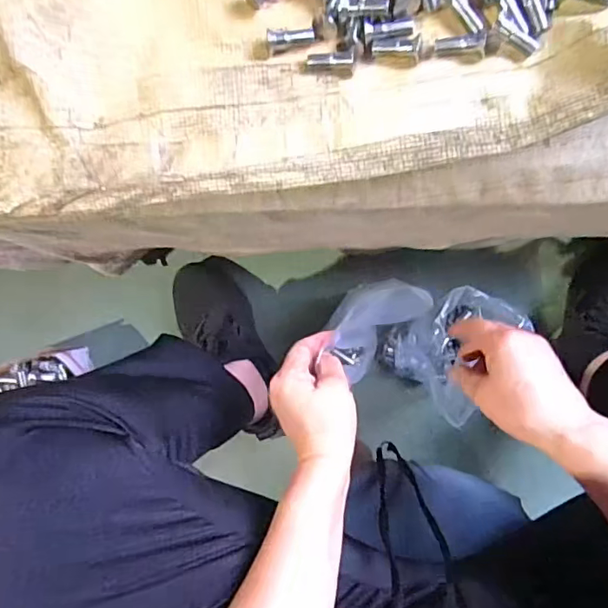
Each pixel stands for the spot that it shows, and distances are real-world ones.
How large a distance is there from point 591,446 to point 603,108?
211 millimetres

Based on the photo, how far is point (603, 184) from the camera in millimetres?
380

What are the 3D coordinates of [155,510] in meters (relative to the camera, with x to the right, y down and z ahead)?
(-0.098, 0.136, 0.343)

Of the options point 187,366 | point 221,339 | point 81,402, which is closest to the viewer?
point 81,402

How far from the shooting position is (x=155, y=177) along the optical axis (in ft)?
1.244

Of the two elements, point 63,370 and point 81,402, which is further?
point 63,370

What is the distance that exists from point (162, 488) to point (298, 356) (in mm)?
141

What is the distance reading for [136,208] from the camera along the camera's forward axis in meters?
0.403

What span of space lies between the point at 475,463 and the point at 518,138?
1.392ft

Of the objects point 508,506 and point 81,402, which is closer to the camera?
point 81,402

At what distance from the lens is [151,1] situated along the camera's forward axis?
1.310 feet

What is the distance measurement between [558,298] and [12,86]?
2.027ft

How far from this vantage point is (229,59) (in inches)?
15.23

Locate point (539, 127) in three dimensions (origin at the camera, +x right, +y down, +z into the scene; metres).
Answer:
(0.156, -0.117, 0.344)

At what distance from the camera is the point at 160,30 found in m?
0.398

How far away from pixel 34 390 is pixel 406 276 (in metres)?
0.491

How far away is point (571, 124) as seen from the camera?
1.097ft

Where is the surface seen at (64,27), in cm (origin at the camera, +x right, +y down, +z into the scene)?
(-17.6, -20.3, 38.1)

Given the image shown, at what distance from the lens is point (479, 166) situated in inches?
14.90

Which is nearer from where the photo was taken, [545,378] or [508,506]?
[545,378]

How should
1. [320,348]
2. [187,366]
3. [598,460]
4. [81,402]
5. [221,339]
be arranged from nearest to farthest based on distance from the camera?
1. [598,460]
2. [81,402]
3. [320,348]
4. [187,366]
5. [221,339]

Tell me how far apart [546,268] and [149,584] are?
56.7cm

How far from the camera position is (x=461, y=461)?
0.641m
